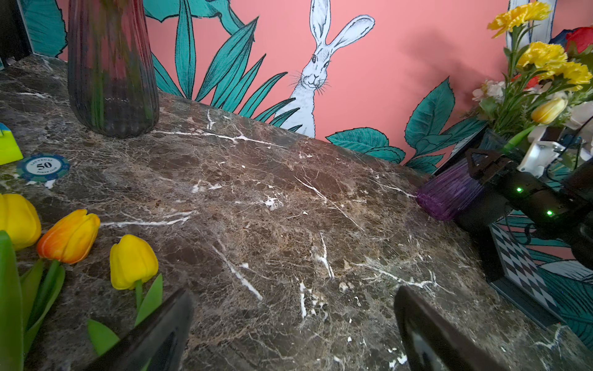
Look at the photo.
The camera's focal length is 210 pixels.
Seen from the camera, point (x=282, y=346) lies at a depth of 0.217 metres.
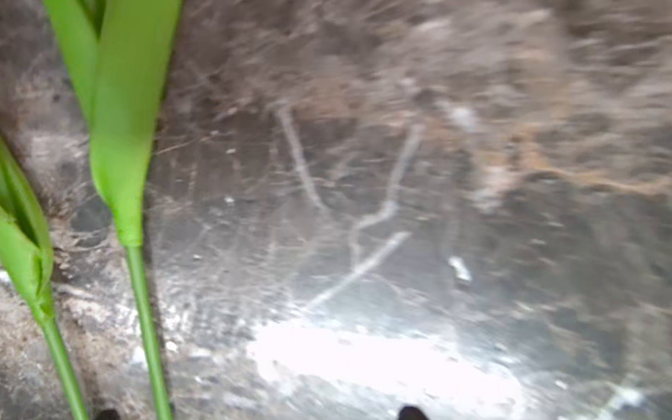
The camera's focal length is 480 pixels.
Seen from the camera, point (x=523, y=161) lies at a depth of 0.174 metres.
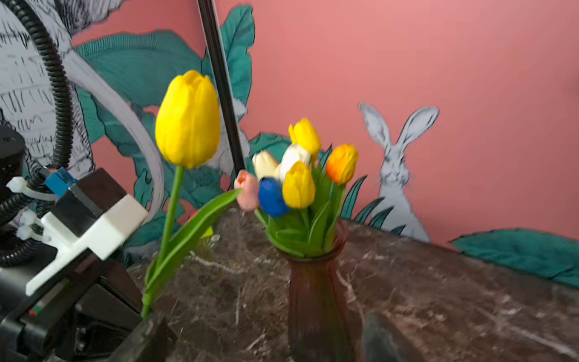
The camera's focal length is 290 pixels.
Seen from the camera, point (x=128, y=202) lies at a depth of 0.186 metres.
